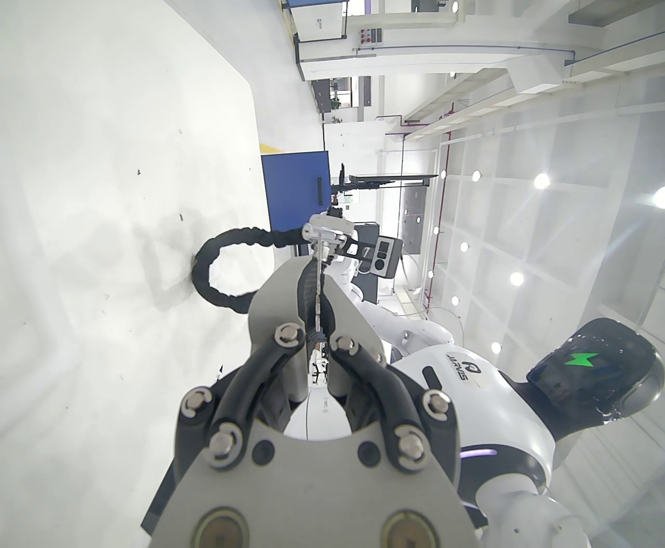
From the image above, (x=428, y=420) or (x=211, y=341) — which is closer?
(x=428, y=420)

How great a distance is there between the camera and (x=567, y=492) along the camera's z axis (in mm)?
2982

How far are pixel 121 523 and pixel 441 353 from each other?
1.859 feet

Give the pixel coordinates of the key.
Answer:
[319, 270]

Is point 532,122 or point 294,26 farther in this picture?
point 294,26

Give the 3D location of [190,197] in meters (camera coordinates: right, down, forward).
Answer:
(-0.207, -0.130, 0.398)

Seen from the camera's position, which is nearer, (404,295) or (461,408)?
(461,408)

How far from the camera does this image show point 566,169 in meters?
3.467

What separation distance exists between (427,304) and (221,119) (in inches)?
291.89

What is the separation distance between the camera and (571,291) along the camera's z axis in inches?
135.44

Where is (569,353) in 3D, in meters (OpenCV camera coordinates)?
(0.519, 0.156, 0.479)

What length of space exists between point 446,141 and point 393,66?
269.5cm

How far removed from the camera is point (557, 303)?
3650 mm

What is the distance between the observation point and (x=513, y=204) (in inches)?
172.28

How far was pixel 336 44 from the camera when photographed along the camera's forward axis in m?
4.406

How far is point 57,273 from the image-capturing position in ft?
0.629

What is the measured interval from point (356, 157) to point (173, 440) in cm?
742.9

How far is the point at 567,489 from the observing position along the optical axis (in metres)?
2.992
